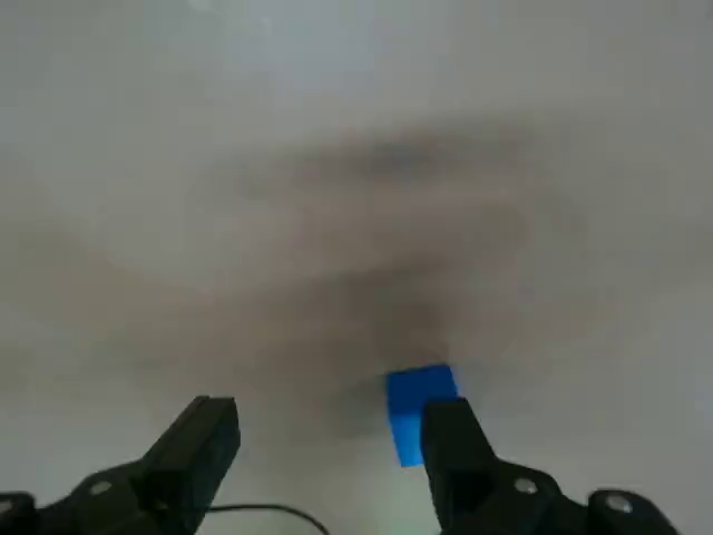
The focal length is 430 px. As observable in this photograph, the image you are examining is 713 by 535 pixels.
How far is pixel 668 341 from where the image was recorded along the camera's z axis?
322 millimetres

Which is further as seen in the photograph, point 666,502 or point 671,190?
point 666,502

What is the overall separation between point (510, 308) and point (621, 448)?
7.07 inches

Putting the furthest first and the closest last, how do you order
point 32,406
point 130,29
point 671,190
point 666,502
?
1. point 666,502
2. point 32,406
3. point 671,190
4. point 130,29

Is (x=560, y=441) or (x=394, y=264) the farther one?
(x=560, y=441)

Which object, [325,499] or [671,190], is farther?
[325,499]

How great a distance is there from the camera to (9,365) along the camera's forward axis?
1.097 ft

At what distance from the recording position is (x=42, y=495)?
0.393 meters

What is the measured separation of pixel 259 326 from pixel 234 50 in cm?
18.1

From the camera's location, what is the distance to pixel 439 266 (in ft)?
0.975

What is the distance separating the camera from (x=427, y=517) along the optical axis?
0.404 metres

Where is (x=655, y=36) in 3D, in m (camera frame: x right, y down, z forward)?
(0.165, -0.131, 0.238)

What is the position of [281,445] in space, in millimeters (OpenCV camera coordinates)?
(-67, 148, 366)

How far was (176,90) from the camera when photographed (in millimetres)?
251

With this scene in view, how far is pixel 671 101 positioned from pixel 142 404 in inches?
16.85

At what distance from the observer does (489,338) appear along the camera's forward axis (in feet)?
1.053

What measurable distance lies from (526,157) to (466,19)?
8.7 centimetres

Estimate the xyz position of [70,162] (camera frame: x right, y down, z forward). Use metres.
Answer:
(-0.182, -0.069, 0.269)

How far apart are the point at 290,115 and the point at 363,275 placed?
0.114 metres

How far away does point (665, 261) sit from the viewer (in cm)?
29.5

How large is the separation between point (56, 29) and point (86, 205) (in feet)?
0.332

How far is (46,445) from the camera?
1.210 ft

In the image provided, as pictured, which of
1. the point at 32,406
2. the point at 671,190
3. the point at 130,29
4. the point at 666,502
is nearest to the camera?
the point at 130,29
